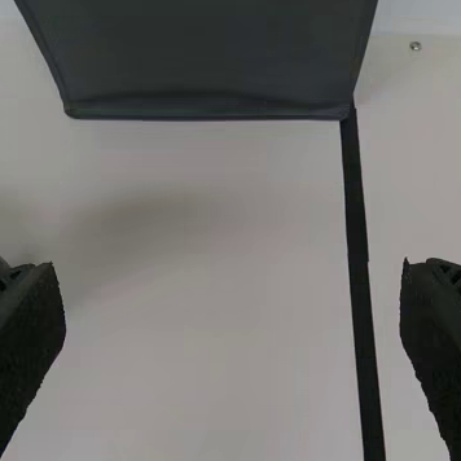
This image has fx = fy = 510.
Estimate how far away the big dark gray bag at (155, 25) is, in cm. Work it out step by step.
True size ≈ 28.5 cm
Opposite edges: (30, 25), (369, 25)
Apparent size = 369 − 30 = 339 px
Distance = focal length × true size ÷ apparent size = 510 × 28.5 ÷ 339 = 42.9 cm
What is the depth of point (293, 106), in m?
0.524
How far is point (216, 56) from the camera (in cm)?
45.2
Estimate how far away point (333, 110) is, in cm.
53.1
